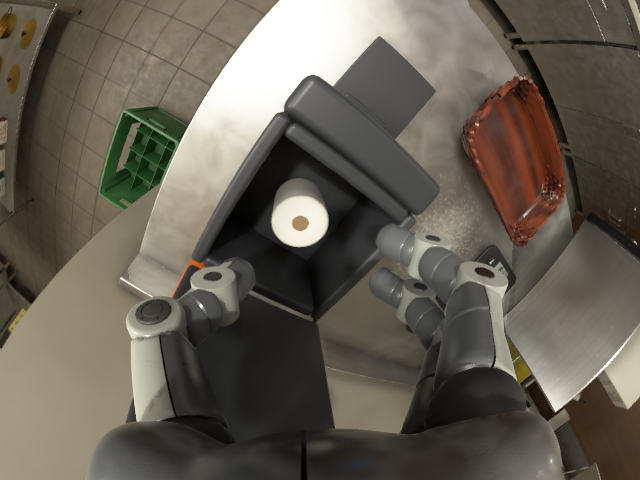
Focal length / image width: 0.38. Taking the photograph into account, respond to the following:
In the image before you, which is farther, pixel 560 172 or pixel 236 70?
pixel 560 172

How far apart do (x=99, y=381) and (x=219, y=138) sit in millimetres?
289

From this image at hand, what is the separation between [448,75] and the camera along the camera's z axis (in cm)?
21.4

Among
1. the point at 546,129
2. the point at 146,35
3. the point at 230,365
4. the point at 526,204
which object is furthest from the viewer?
the point at 146,35

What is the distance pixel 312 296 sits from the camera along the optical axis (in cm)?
25.5

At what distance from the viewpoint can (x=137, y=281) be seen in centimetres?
25.4

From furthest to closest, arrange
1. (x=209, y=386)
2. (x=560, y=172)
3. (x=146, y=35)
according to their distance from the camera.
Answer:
(x=146, y=35) > (x=560, y=172) > (x=209, y=386)

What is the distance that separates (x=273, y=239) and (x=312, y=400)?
187 mm

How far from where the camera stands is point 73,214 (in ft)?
3.31

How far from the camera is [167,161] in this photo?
95.6 centimetres

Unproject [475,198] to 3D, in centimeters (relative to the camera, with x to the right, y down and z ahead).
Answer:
(22.4, -6.0, 30.1)

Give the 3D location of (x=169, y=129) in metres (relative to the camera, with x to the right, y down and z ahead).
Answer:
(-0.584, -0.429, 0.761)

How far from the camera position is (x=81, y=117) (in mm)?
751

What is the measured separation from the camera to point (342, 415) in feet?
1.04

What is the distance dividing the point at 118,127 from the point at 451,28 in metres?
1.05

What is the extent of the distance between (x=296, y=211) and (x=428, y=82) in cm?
21.0

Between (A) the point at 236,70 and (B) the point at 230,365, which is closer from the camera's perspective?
(B) the point at 230,365

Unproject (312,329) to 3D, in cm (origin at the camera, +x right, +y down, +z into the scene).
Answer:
(-0.7, 8.4, 22.0)

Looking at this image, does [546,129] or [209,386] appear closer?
[209,386]

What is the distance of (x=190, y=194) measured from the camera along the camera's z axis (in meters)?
0.26

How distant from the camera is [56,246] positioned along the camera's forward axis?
1087 millimetres

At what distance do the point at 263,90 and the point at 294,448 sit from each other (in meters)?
0.27

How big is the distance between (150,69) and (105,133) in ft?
1.37
